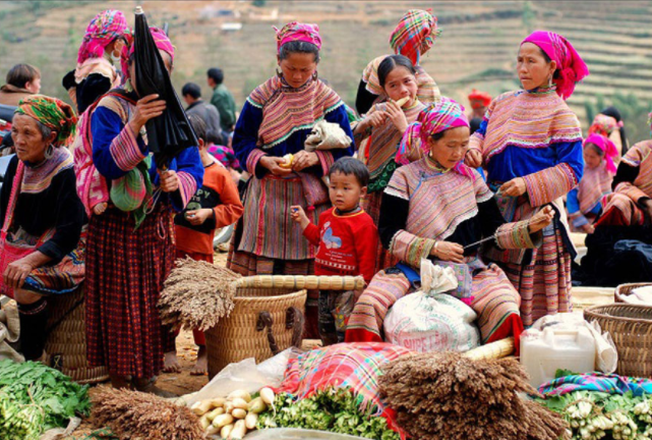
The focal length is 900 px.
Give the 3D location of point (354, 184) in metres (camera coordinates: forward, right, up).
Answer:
(5.41, 0.17, 0.21)

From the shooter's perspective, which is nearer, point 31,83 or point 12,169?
point 12,169

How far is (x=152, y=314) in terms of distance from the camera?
501 cm

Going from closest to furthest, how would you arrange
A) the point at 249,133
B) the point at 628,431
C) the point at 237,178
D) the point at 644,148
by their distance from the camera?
the point at 628,431 → the point at 249,133 → the point at 644,148 → the point at 237,178

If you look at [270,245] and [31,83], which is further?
[31,83]

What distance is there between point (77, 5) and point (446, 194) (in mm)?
35473

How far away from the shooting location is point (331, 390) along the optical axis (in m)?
4.25

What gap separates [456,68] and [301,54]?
2881cm

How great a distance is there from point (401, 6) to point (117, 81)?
33907 mm

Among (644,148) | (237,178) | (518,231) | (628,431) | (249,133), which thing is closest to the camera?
(628,431)

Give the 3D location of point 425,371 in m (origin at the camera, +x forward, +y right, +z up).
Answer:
(3.98, 0.44, -0.67)

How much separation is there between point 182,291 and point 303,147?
4.75 feet

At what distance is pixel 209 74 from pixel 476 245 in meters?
10.6

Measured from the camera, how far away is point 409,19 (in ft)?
20.6

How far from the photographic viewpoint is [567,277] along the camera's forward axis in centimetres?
558

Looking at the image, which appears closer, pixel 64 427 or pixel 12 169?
pixel 64 427

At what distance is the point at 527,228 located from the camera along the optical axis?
503cm

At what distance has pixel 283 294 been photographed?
523cm

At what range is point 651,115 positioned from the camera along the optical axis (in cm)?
757

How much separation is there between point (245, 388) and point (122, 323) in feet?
2.75

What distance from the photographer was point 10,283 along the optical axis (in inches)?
204

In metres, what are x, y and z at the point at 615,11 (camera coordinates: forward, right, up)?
(37.53, 12.15, 8.72)

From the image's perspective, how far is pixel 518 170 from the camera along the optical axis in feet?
17.9
